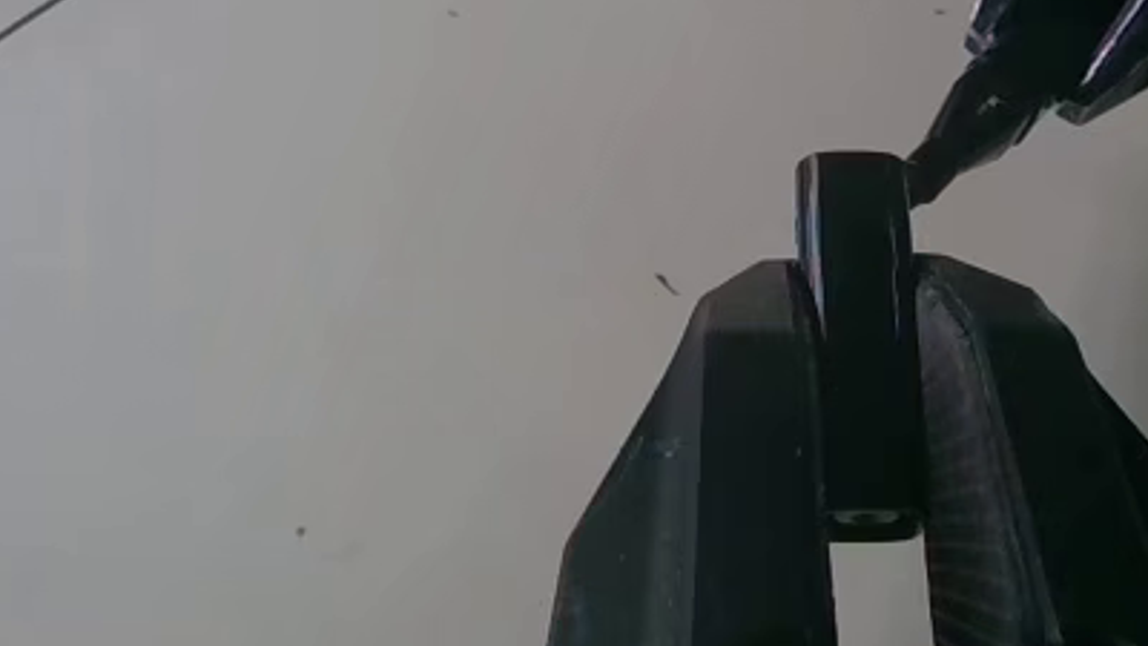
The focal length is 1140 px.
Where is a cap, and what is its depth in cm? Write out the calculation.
Location: (856, 334)
Endpoints: (849, 154), (870, 541)
Span in pixels = √((870 - 849)² + (541 - 154)²) = 388 px
Real span ≈ 3.3 cm
Depth = focal length · real span / span in pixels = 1140 · 3.3 / 388 = 9.7 cm
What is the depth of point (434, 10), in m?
0.182
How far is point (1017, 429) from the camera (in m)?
0.070
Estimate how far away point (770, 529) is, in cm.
6.4
